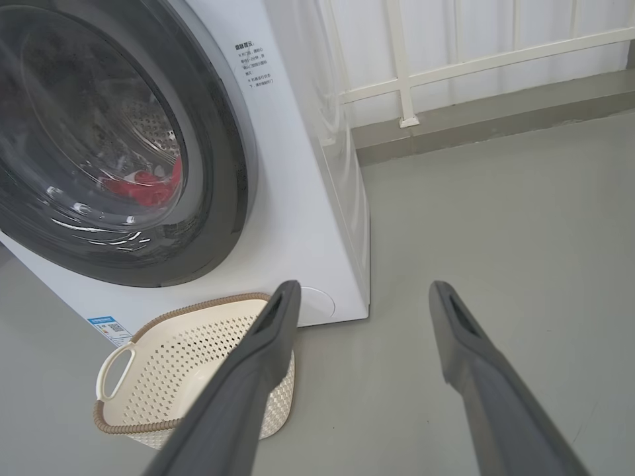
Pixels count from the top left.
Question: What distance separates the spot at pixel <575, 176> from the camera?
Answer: Approx. 85 centimeters.

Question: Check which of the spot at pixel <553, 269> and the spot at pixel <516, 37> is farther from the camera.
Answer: The spot at pixel <516, 37>.

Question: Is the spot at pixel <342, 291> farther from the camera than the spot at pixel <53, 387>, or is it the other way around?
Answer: The spot at pixel <53, 387>.

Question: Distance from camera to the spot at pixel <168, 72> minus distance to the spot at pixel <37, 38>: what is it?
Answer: Approx. -7 centimeters.

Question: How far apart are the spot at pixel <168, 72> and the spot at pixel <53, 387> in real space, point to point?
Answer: Approx. 85 centimeters.

